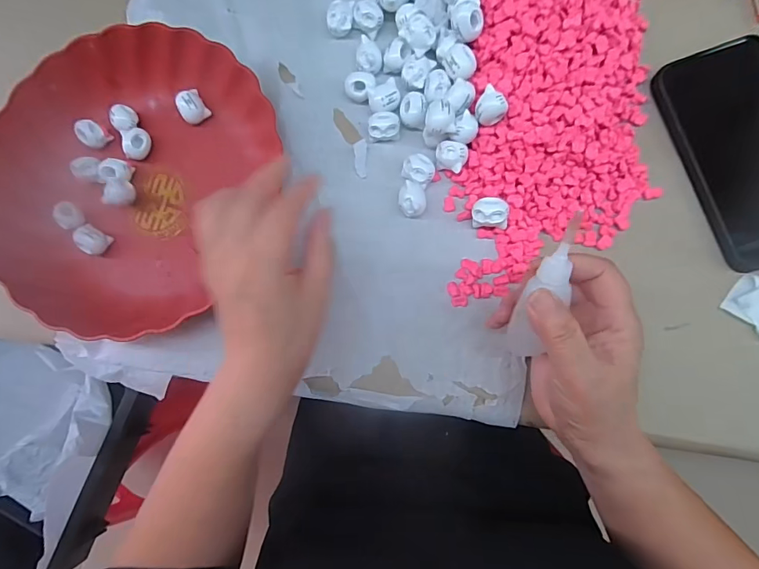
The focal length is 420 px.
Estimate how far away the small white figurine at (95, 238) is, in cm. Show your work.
Opposite edges: (73, 230), (107, 250)
True size ≈ 3.3 cm
Size in the image = √((107 − 73)² + (250 − 230)²) = 39 px
Depth = focal length × true size ÷ size in the image = 420 × 3.3 ÷ 39 = 35.5 cm
